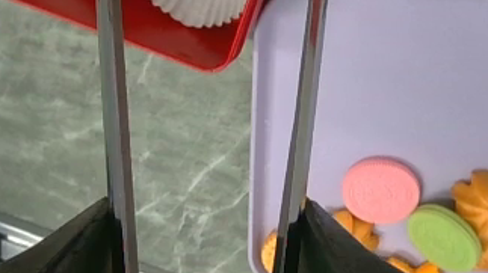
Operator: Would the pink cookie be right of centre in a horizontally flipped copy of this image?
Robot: no
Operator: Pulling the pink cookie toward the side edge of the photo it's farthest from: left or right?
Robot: left
